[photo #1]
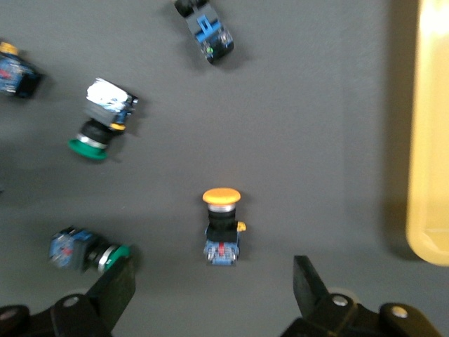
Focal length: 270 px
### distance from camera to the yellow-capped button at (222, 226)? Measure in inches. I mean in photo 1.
11.0

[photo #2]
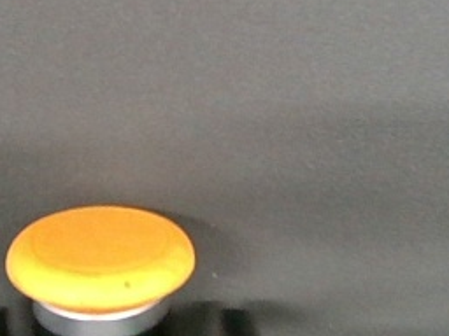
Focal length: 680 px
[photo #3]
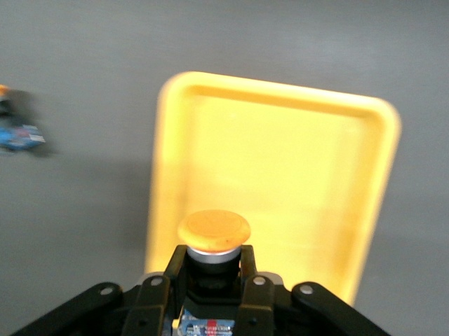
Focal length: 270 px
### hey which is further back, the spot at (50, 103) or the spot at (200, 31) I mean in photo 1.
spot at (50, 103)

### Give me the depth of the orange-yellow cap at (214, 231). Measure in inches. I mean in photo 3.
5.7

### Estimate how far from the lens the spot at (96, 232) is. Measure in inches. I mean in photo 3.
14.7

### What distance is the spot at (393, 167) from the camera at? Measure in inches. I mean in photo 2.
6.3

